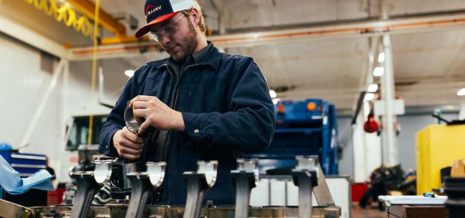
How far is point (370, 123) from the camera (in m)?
7.473
